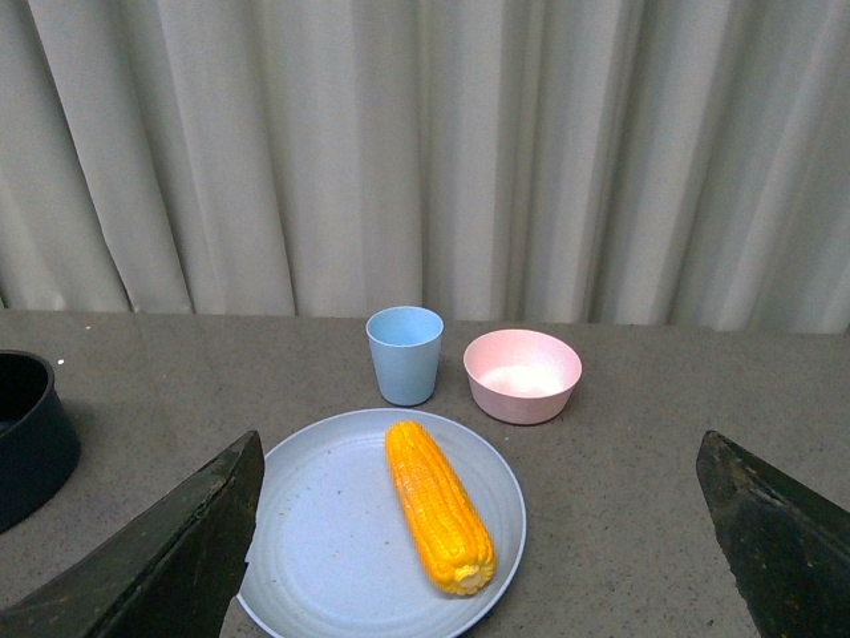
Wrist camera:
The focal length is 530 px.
Prompt: How broad is the corn at 449,534 in cm? A rough figure will do. Tell me briefly.
Response: About 5 cm across.

Prompt: Estimate the distance from the camera to the plate at 335,570. Report lengths in cm. A rough figure will do. Tell me briefly.
Response: Approximately 38 cm.

Prompt: From the camera, how far is the corn at 449,534 in cm? A rough figure will do. Tell me briefly.
Response: It's roughly 36 cm from the lens.

Prompt: How far does the plate at 335,570 sit from the corn at 449,534 in cm? A rough figure will do. Tell me briefly.
Response: Straight line: 9 cm.

